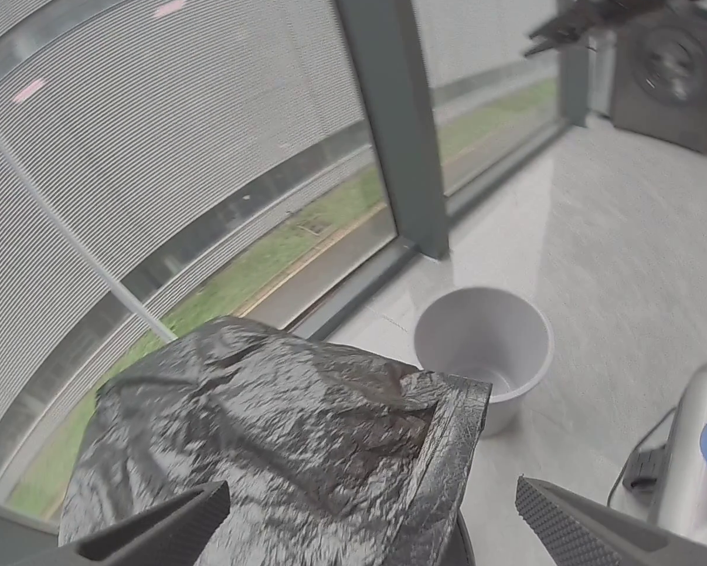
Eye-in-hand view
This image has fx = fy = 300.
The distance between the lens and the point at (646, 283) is 25.5 inches.
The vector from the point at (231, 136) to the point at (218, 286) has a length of 12.6 inches.
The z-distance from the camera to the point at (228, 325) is 9.0 inches.
